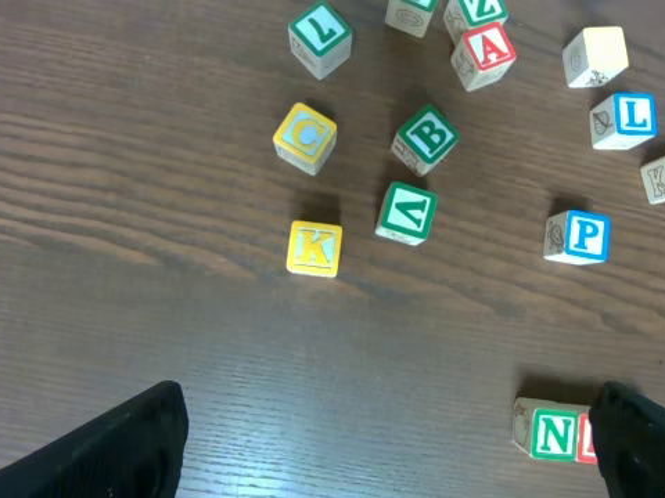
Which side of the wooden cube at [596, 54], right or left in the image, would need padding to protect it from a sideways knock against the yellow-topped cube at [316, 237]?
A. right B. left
B. left
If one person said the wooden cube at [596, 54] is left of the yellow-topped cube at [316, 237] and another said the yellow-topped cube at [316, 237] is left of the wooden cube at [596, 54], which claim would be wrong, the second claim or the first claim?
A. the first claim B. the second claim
A. the first claim
